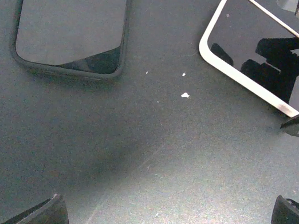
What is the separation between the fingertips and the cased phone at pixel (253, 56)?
16.5 centimeters
